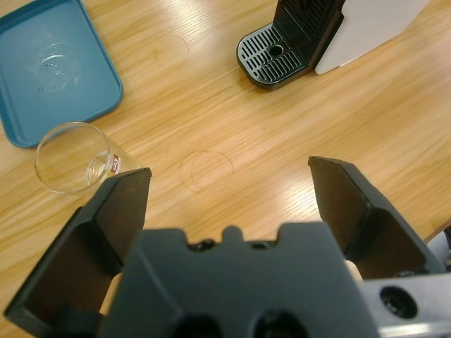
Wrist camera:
**Drag the blue tray at column 60, row 79 horizontally toward the nearest side edge of the frame. Which of its sides is at the front, right or left? Answer in JSON.**
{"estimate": "left"}

**Suppose someone pokes the blue tray at column 60, row 79 so it slides right in the picture; does it go toward the centre or away from the centre of the frame? Answer in JSON.**
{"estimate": "toward the centre"}

